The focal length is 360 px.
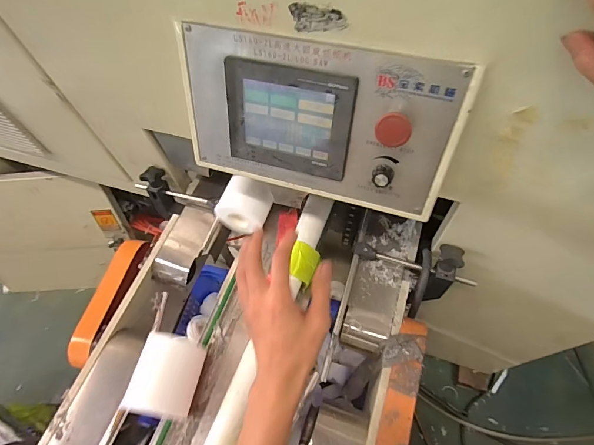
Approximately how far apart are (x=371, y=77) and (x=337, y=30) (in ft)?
0.200

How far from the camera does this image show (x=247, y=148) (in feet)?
1.618

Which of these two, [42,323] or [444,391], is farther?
[42,323]

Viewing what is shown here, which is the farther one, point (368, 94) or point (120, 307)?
point (120, 307)

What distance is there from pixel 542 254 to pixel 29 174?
58.87 inches

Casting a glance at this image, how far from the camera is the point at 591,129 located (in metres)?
0.364

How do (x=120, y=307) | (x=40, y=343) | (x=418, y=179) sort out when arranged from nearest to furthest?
(x=418, y=179) < (x=120, y=307) < (x=40, y=343)

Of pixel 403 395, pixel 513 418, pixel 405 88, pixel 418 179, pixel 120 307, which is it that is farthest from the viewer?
pixel 513 418

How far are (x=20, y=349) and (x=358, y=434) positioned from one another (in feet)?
4.867

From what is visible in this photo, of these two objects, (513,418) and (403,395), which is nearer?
(403,395)

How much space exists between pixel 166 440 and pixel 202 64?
0.565m

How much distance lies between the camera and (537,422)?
1.208 meters

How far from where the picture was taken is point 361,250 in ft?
2.247

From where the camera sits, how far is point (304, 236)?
686 millimetres

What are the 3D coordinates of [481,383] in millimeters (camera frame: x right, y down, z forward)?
(645, 563, 1251)

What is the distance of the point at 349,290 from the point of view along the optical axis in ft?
2.155

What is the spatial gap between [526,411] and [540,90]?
1.285 m

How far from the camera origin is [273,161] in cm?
49.7

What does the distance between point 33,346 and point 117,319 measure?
1.073m

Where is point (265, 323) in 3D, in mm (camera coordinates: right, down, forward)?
(-30, 97, 344)

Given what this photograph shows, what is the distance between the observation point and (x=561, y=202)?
0.473m

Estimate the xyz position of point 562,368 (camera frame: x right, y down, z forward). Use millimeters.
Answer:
(955, 528, 1286)

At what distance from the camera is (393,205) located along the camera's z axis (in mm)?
473
